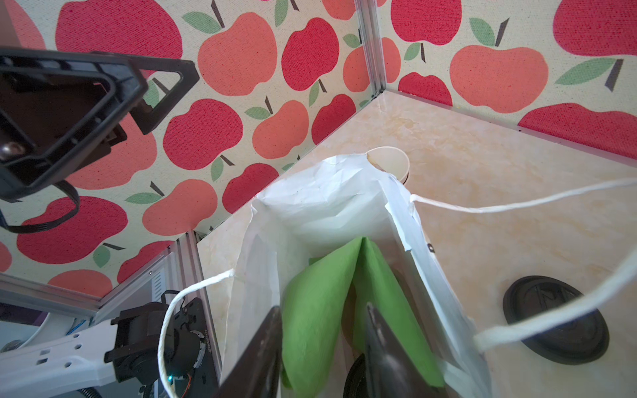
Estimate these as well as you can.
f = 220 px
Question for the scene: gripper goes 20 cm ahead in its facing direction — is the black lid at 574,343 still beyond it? no
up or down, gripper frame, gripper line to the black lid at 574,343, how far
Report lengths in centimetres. 16.2 cm down
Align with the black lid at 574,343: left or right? right
